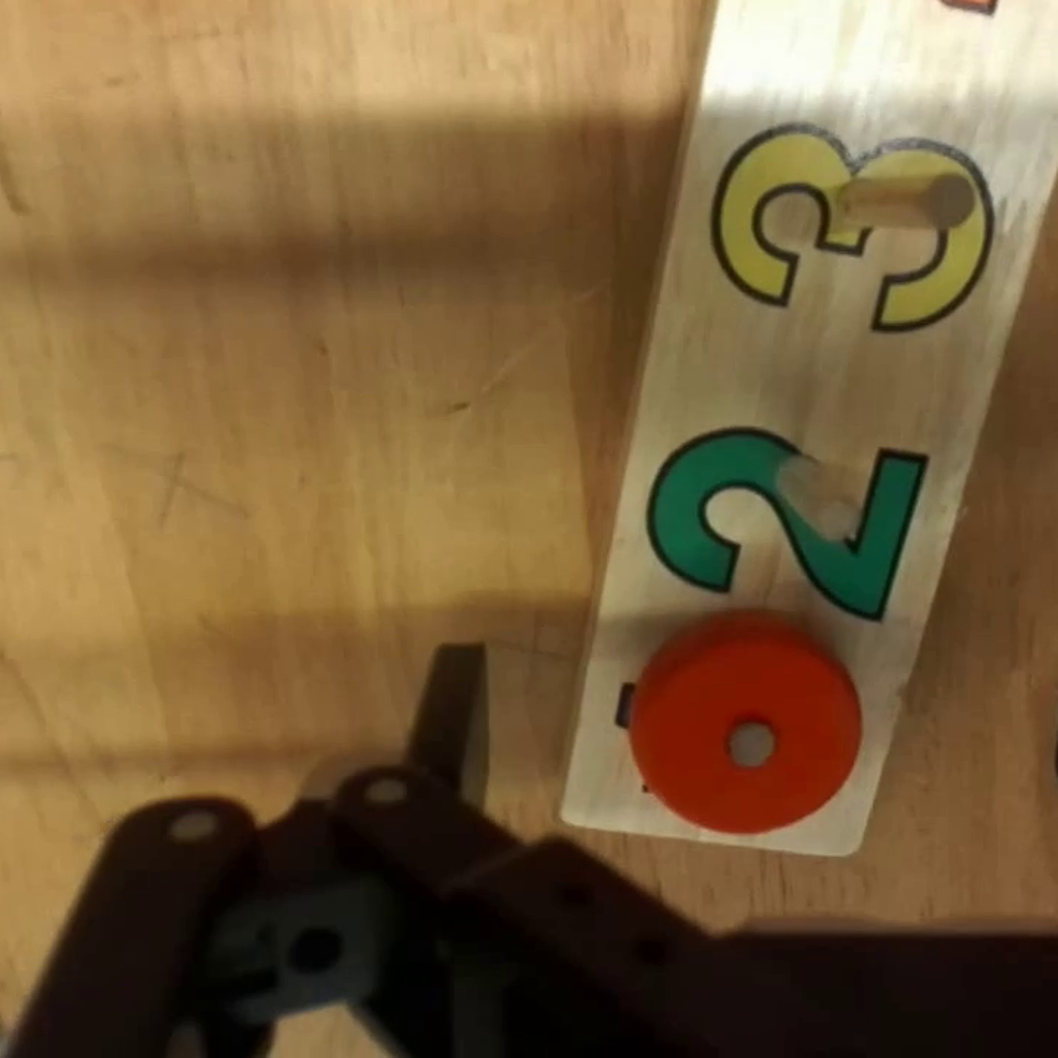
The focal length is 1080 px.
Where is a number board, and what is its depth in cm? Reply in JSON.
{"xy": [829, 321], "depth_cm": 16.4}
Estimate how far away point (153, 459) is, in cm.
17.2
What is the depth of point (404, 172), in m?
0.161
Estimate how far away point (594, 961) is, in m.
0.083
